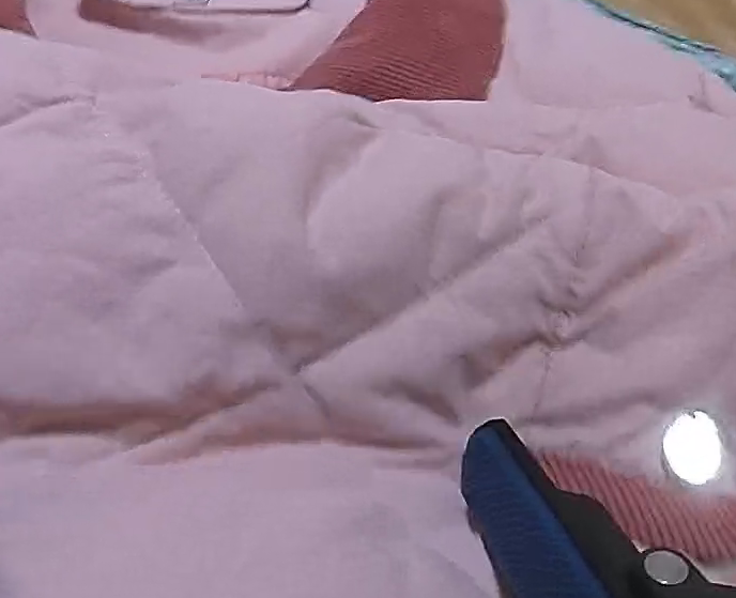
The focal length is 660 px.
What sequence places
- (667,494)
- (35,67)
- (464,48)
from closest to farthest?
1. (667,494)
2. (35,67)
3. (464,48)

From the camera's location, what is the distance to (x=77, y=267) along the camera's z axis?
9.6cm

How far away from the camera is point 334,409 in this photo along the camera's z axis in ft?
0.33

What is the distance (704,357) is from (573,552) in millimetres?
47

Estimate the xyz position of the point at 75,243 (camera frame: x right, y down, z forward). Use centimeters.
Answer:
(-4.6, -0.9, 9.7)

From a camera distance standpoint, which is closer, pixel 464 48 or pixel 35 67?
pixel 35 67

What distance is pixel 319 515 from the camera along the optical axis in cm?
9.2

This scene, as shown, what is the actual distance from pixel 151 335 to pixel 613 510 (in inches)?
3.01

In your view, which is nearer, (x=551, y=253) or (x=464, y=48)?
(x=551, y=253)

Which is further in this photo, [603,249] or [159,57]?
[159,57]

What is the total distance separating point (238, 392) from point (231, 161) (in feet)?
0.12

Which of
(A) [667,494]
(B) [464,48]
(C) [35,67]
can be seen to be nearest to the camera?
(A) [667,494]

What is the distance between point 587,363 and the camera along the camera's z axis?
108mm

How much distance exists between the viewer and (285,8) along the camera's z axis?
0.21 metres

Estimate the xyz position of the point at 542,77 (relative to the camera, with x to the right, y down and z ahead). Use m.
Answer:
(0.060, -0.070, 0.203)

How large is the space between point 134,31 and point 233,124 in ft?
0.40

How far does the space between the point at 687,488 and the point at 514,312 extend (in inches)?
1.67

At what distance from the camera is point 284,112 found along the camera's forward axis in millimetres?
114

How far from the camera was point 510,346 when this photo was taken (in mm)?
107

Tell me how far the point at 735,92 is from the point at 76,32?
0.25m

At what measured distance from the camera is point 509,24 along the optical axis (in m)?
0.20

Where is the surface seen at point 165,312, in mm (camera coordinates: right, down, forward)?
(-31, 2, 96)

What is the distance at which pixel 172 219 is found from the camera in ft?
0.33
